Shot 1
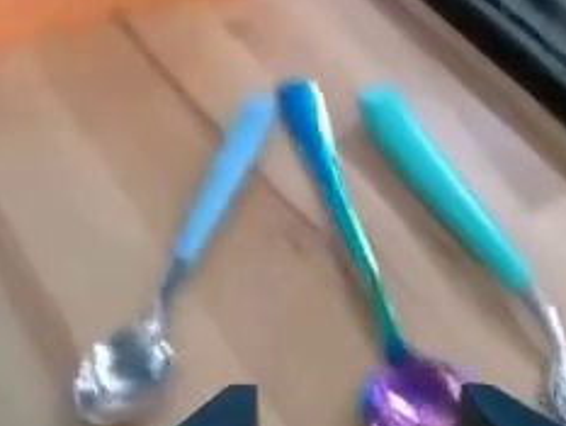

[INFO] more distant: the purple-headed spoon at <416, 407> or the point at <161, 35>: the point at <161, 35>
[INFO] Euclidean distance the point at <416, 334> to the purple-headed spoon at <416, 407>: 4.3 centimeters
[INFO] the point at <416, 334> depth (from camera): 28.1 centimeters
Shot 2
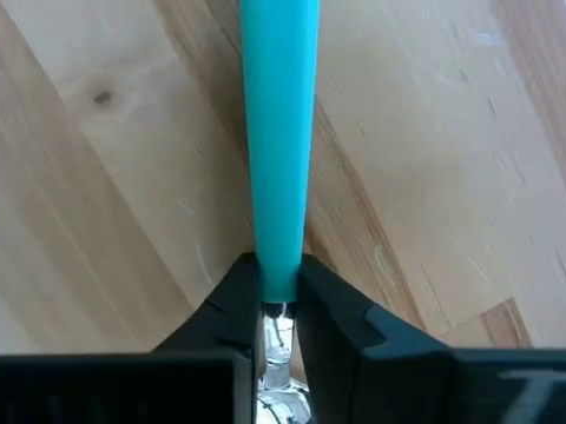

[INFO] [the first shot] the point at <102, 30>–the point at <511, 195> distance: 20.0 centimeters
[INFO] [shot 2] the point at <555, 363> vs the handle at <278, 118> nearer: the point at <555, 363>
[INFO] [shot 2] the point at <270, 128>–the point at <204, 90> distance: 2.4 centimeters
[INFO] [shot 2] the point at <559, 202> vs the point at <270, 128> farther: the point at <559, 202>
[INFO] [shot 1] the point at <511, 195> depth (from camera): 32.7 centimeters
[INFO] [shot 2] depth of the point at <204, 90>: 8.7 centimeters
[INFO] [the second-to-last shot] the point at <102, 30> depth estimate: 38.0 centimeters
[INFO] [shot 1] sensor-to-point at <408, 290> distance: 29.3 centimeters
